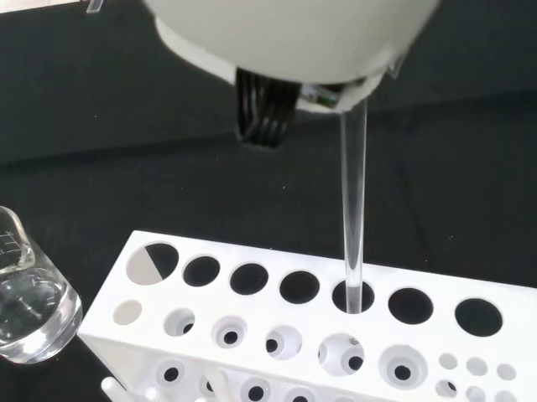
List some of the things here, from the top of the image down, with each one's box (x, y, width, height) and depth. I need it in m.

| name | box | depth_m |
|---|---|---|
| clear glass beaker | [0, 207, 82, 156] | 0.345 |
| white test tube rack | [78, 231, 459, 171] | 0.276 |

